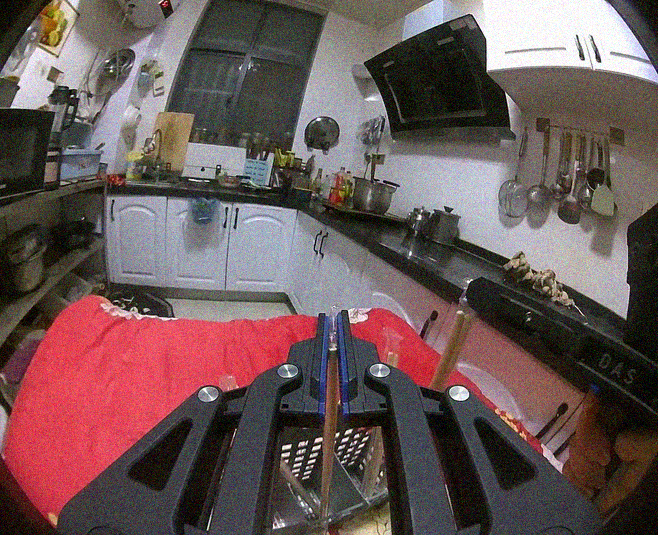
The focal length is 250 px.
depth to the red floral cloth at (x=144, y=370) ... 28 cm
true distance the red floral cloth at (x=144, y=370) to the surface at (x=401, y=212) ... 151 cm
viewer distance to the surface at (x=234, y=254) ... 150 cm
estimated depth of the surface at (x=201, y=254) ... 142 cm
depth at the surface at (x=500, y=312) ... 11 cm
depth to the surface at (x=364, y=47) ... 176 cm
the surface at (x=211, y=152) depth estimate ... 169 cm
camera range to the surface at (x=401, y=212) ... 151 cm
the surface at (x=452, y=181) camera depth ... 115 cm
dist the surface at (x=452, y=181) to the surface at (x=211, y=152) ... 169 cm
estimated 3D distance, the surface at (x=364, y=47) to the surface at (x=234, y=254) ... 222 cm
